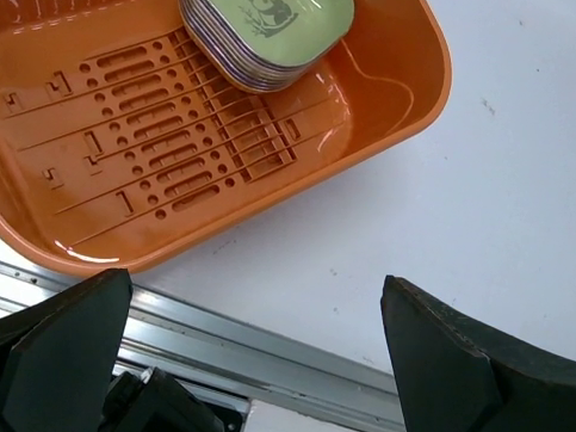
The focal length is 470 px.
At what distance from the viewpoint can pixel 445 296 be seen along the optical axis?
0.563m

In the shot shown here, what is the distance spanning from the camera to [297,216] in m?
0.511

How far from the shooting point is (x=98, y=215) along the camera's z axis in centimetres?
41.6

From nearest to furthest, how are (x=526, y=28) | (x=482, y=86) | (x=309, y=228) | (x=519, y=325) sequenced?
(x=309, y=228) → (x=519, y=325) → (x=482, y=86) → (x=526, y=28)

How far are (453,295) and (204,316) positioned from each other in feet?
0.995

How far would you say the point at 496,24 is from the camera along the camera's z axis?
0.689m

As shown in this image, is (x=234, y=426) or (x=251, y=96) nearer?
(x=234, y=426)

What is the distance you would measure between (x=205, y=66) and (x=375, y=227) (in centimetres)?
25.7

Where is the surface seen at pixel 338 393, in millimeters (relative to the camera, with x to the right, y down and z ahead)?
(53, 188, 492)

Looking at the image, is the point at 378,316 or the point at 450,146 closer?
the point at 378,316

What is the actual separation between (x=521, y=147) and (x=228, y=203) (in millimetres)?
436

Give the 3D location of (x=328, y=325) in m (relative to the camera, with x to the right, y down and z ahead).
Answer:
(0.043, 0.117, 0.500)

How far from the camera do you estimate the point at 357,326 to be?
51.2 centimetres

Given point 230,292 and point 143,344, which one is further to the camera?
point 230,292

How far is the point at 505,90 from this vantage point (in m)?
0.669

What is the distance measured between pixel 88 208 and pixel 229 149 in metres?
0.148

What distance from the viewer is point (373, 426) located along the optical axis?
1.630ft

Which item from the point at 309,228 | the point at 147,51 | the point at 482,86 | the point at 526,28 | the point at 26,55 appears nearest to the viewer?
the point at 26,55

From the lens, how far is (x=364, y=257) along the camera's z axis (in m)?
0.532

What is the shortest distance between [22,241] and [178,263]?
20.3 cm

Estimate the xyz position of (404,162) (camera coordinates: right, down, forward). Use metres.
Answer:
(0.142, -0.064, 0.579)

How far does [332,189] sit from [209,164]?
0.479ft

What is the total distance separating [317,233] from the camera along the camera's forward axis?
1.695 feet
